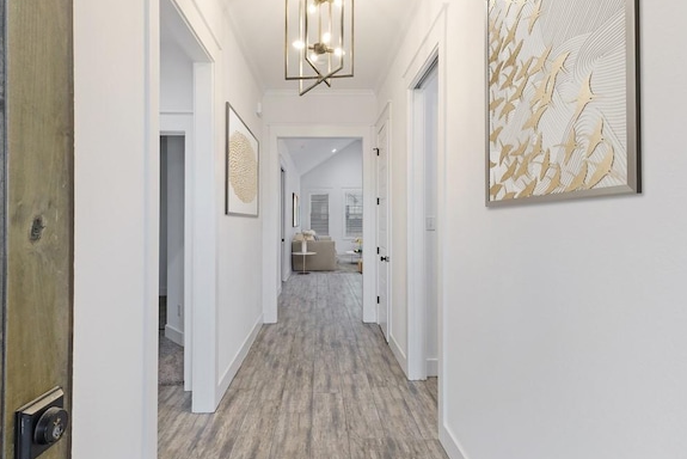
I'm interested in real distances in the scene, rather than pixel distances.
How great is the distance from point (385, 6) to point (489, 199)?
1.85m

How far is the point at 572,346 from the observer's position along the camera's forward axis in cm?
108

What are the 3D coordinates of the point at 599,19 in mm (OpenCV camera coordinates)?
(610, -501, 960)

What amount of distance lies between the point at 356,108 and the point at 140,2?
3236mm

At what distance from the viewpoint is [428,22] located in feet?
7.83

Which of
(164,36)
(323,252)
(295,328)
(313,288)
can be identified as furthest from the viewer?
(323,252)

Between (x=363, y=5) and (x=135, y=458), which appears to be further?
(x=363, y=5)

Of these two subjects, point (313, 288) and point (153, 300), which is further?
point (313, 288)

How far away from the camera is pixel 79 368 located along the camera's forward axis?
1.02 meters

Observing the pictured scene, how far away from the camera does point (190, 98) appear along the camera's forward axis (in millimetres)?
2939

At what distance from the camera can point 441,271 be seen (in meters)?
2.12

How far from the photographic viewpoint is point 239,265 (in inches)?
122

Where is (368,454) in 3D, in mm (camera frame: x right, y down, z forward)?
(124, 1131, 2009)

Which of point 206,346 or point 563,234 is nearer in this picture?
point 563,234

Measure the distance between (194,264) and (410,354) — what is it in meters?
1.66

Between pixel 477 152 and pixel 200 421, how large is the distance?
6.90 feet

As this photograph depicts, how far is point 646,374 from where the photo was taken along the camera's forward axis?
856 mm

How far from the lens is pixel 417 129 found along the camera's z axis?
292 cm

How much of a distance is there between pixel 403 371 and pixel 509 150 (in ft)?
7.15

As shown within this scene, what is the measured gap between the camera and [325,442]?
83.0 inches

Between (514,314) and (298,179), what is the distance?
384 inches

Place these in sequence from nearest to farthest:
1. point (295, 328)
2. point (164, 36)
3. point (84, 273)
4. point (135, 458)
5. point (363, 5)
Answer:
point (84, 273) → point (135, 458) → point (164, 36) → point (363, 5) → point (295, 328)

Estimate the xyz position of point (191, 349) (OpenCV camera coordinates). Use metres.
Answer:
(-0.95, 0.75, 2.45)
